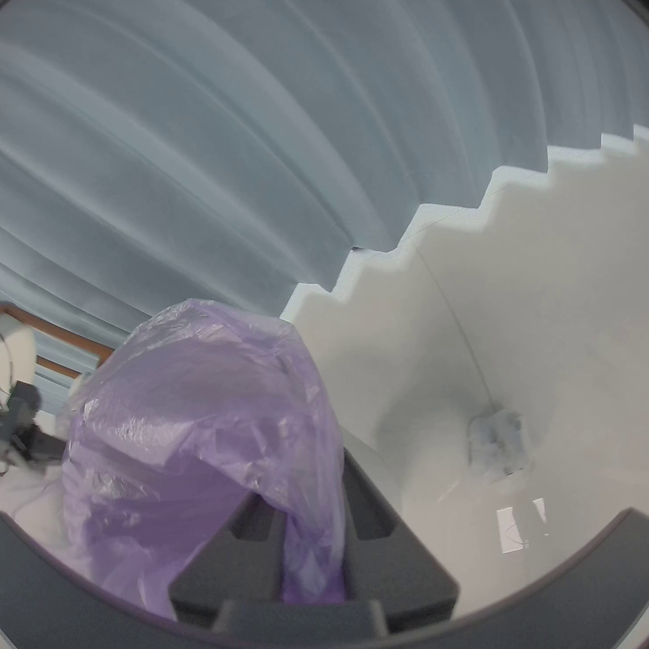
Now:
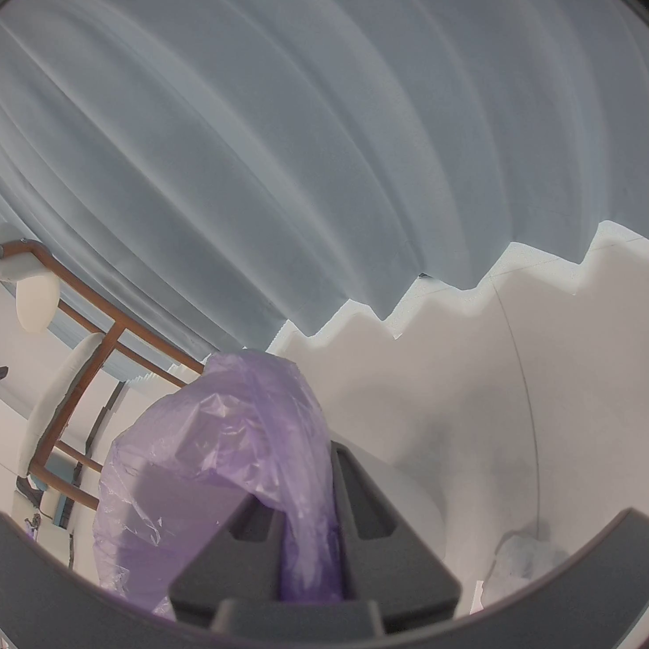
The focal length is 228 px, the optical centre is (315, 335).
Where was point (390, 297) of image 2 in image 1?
[332, 272]
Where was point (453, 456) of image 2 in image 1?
[410, 377]
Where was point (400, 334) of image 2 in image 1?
[348, 300]
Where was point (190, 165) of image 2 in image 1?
[140, 200]
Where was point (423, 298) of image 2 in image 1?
[360, 267]
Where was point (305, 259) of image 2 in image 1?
[255, 259]
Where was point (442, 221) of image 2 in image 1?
[356, 203]
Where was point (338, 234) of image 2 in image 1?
[278, 232]
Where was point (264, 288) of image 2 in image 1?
[226, 292]
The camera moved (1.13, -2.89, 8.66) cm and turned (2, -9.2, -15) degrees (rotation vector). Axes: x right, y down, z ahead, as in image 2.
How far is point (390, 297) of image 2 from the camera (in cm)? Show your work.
Match in image 1: (332, 272)
Lens distortion: small
Corrected for the turn = (332, 272) rotated by (-2, 9.2, 15) degrees = (384, 290)
Parallax in y = 290 - 297 = -7 px, too small to triangulate
Estimated depth: about 42.7 cm
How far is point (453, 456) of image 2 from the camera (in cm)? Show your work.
Match in image 1: (410, 377)
Lens distortion: too large to triangulate
Estimated depth: about 25.2 cm
